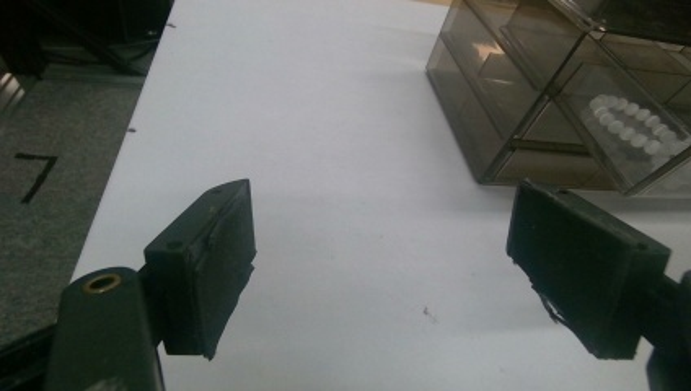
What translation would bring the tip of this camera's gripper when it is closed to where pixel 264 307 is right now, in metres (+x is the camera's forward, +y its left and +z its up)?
(0.041, 0.045, -0.046)

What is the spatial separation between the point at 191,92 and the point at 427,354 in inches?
8.38

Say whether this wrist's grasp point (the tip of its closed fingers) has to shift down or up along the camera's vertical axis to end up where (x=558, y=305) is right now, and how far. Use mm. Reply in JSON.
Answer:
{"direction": "down", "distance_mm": 23}

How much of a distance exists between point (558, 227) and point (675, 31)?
0.536 ft

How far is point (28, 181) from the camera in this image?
897 millimetres

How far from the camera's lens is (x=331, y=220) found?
189 millimetres

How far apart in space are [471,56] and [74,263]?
0.92m

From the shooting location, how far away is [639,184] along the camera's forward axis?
136 millimetres

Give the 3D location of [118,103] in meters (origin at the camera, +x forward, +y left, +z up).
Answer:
(1.137, 0.737, 0.299)

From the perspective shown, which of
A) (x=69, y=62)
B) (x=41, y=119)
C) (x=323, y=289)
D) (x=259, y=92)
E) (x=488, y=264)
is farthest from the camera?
(x=69, y=62)

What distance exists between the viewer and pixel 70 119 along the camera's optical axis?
3.456 feet

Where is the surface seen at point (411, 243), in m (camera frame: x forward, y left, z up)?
(0.190, -0.035, -0.026)

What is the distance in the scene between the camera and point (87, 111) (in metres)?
1.09

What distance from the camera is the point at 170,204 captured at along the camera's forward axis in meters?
0.18

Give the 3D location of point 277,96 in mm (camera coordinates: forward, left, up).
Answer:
(250, 48, 70)

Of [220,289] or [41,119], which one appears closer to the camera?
[220,289]

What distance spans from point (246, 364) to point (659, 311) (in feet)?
0.42

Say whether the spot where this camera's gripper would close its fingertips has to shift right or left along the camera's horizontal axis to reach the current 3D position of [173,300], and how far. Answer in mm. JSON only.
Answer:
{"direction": "left", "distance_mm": 42}

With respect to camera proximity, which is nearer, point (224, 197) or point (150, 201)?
point (224, 197)

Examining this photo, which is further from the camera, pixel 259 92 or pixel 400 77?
pixel 400 77

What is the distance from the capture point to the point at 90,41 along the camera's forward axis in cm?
110.9

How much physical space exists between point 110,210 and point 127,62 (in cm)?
128.3

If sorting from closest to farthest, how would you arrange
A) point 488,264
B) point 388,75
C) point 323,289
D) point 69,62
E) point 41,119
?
point 323,289
point 488,264
point 388,75
point 41,119
point 69,62

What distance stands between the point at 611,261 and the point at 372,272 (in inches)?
4.53

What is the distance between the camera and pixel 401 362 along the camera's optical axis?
14.9 cm

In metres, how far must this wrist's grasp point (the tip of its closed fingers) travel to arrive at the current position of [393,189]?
0.10

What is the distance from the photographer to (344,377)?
14.1 cm
